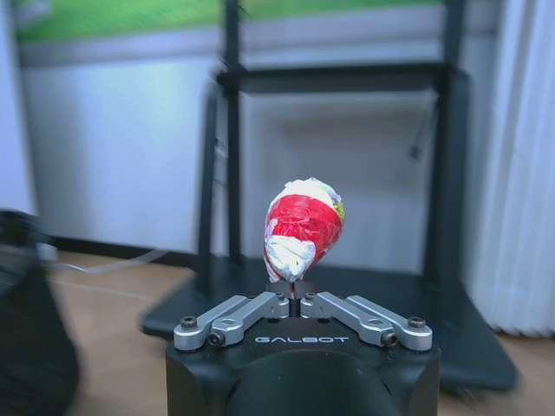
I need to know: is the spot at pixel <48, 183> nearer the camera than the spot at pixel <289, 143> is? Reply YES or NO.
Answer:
NO
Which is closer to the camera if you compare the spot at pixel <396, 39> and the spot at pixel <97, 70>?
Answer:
The spot at pixel <396, 39>
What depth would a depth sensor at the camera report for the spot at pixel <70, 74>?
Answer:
115.8 cm
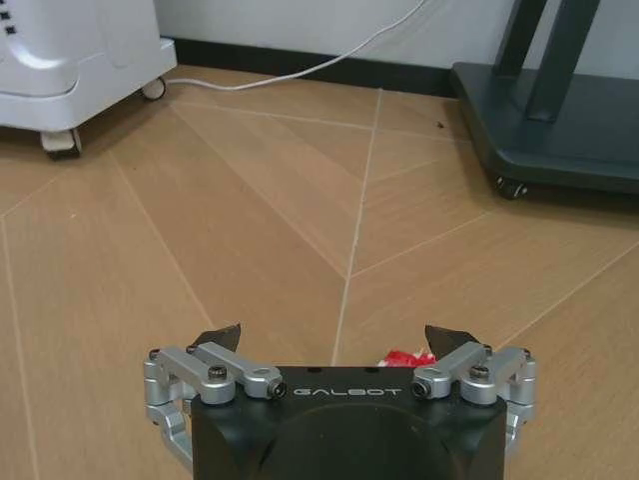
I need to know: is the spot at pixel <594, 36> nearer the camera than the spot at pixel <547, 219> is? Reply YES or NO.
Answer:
NO
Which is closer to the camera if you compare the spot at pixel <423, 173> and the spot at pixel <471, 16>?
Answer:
The spot at pixel <423, 173>
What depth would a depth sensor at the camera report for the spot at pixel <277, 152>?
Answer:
61.2 cm
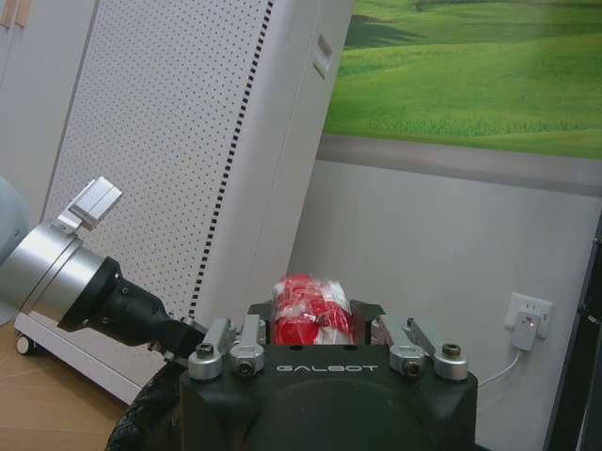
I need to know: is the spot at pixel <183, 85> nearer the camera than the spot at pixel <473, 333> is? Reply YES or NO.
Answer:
YES
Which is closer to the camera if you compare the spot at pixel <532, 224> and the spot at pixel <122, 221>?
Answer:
The spot at pixel <122, 221>
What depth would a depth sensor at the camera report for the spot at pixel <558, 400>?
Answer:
70.8 cm
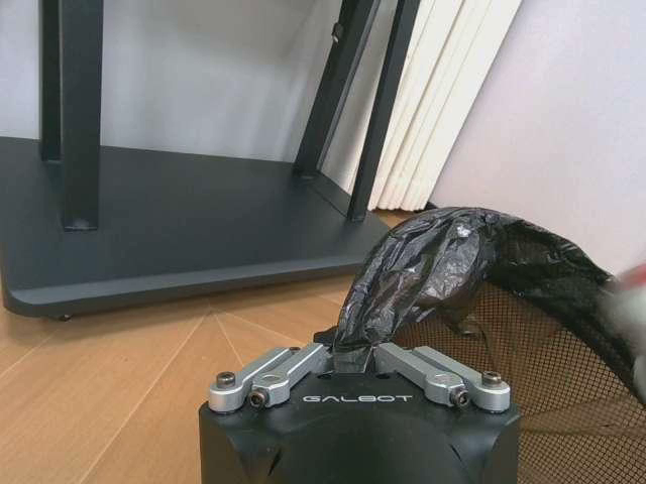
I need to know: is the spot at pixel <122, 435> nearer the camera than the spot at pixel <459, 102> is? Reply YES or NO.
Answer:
YES
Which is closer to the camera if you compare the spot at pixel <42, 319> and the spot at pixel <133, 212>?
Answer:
The spot at pixel <42, 319>
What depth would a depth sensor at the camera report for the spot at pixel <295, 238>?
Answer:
70.7 cm
